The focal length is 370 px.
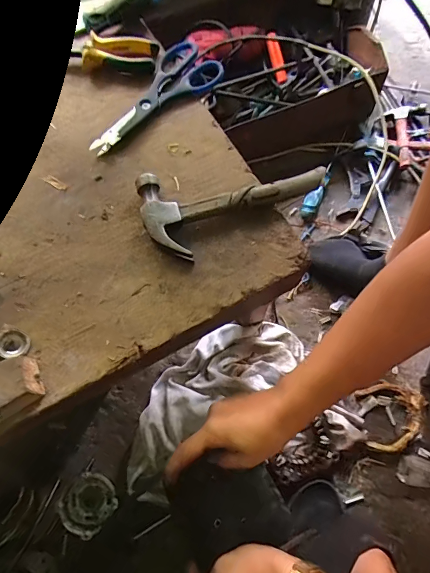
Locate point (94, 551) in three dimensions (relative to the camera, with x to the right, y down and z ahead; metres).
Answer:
(-0.188, 0.414, 0.582)

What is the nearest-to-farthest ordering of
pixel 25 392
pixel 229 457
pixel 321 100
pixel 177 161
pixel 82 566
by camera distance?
pixel 25 392 → pixel 229 457 → pixel 177 161 → pixel 82 566 → pixel 321 100

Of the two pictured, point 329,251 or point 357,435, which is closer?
point 357,435

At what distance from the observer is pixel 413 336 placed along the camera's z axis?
0.31m

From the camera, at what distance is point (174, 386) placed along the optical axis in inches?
25.50

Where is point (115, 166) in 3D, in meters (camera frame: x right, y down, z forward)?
(-0.119, -0.144, 0.447)

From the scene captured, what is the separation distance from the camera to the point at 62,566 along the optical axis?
567mm

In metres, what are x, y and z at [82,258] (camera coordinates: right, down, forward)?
(-0.144, -0.030, 0.406)

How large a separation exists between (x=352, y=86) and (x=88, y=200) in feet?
1.97

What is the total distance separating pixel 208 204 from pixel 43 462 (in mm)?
510

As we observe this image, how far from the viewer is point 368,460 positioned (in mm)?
622

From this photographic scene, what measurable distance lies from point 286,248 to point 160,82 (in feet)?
0.89

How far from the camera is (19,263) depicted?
40.5 cm

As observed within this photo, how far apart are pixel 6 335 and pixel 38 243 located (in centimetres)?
10.7

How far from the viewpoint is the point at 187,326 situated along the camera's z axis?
1.231 ft

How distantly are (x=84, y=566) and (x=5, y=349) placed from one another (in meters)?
0.42

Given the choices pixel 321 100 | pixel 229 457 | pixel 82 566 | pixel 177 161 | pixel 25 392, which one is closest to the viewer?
pixel 25 392

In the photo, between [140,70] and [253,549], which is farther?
[140,70]

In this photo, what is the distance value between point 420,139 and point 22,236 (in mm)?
794

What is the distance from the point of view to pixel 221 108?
79.4cm

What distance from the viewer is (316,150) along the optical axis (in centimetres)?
82.2

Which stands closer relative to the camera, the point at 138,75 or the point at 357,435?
the point at 138,75

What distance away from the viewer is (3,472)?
0.57m
